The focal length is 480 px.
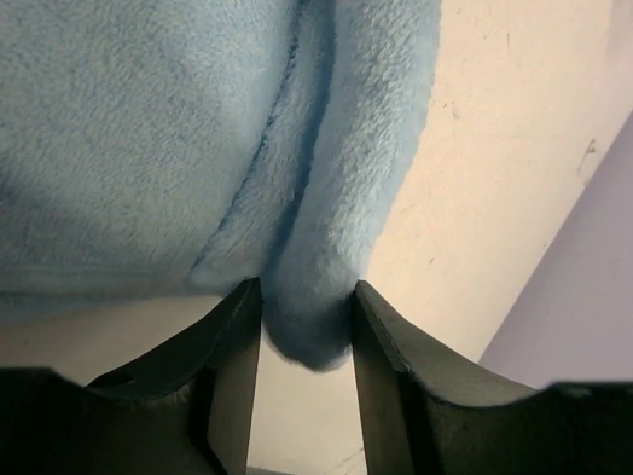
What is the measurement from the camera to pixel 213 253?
143 mm

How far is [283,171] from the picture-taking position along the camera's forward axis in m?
0.137

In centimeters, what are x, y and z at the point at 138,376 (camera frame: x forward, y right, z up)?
(7.4, -2.8, -2.2)

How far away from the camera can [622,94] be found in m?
0.563

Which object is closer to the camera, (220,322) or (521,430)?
(521,430)

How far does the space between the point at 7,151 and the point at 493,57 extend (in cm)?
24.9

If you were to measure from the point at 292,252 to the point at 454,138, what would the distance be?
172mm

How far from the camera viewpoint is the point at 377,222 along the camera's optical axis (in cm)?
13.6

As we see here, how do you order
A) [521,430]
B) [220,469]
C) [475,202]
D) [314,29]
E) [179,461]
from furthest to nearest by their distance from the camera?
[475,202], [314,29], [220,469], [179,461], [521,430]

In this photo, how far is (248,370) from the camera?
12.5 cm

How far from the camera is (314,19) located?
0.422 feet

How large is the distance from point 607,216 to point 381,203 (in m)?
0.651

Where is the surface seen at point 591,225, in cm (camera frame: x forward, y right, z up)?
(66.1, 38.2, 1.7)

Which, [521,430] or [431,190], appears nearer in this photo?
[521,430]

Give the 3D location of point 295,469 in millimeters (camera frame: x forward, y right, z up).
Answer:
(301, -14, -148)

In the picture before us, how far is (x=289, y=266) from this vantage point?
0.135m

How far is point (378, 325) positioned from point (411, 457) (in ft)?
0.130

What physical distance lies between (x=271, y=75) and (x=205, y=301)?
0.083 m

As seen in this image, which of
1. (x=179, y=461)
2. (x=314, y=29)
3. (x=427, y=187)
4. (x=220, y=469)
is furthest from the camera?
(x=427, y=187)

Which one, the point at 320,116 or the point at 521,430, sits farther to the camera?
the point at 320,116

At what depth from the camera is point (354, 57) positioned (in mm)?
121

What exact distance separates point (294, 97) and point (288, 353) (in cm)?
7.6

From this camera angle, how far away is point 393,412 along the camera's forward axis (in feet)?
0.264
